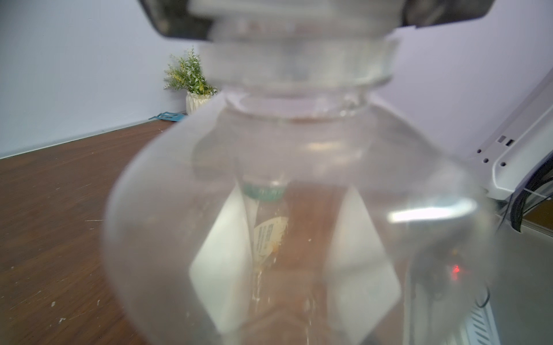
pixel (70, 222) depth (from camera): 28.2 centimetres
pixel (506, 134)–pixel (72, 108) distance: 81.0 centimetres
range to pixel (498, 90): 45.6 centimetres
